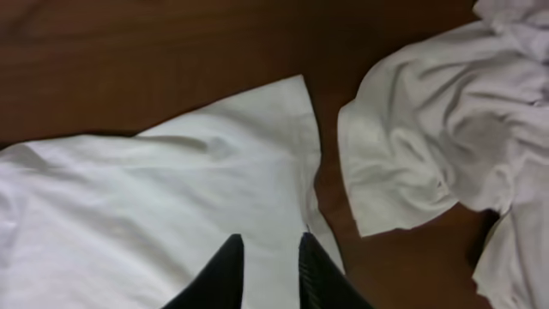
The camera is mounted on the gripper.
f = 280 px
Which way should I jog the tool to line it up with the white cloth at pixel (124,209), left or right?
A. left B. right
A.
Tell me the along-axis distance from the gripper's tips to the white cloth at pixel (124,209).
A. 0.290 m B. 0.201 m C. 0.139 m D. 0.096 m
C.
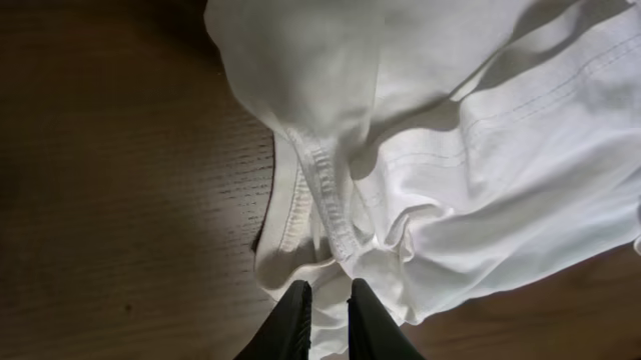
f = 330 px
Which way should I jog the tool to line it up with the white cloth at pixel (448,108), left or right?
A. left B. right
B.
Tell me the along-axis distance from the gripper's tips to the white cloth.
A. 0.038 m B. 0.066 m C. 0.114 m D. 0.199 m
B.
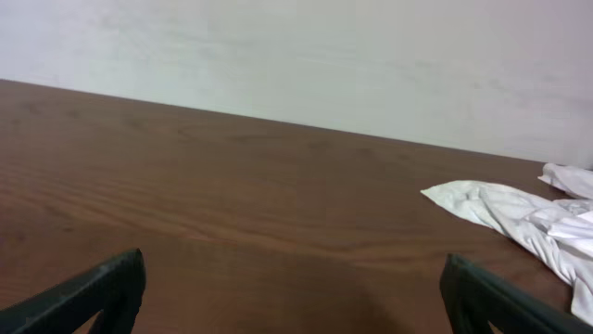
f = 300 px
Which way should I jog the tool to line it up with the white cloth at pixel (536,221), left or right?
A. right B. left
A.
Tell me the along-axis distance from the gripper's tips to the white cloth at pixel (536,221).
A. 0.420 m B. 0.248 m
B.
